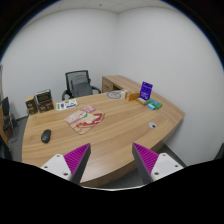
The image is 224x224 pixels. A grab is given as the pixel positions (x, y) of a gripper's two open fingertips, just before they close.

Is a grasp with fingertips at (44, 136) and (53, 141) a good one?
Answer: No

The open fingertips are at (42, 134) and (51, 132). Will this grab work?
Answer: Yes

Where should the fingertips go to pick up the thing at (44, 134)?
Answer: [[40, 140], [50, 141]]

